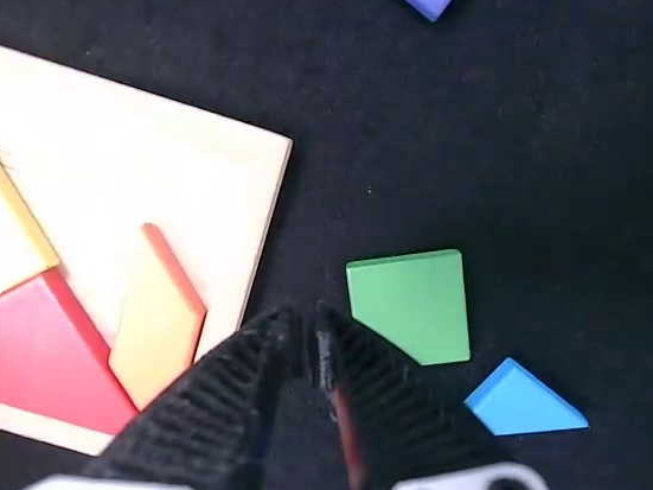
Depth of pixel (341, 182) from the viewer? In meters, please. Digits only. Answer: 0.170
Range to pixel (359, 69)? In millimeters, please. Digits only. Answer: 162
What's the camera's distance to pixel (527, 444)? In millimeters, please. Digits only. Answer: 186
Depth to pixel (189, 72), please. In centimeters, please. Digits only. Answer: 16.4
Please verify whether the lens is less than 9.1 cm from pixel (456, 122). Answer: no
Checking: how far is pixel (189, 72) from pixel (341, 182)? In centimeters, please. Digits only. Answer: 5.7
